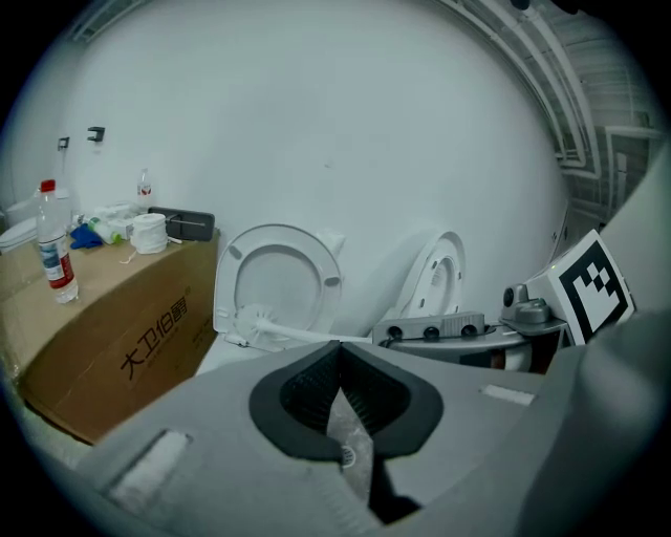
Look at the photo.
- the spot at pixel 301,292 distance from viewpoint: 43.3 centimetres
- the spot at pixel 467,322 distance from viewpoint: 9.8 centimetres
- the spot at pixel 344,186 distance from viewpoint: 60.7 centimetres
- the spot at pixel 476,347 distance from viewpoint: 7.3 centimetres
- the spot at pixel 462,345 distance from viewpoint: 8.0 centimetres
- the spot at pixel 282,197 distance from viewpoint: 59.1 centimetres
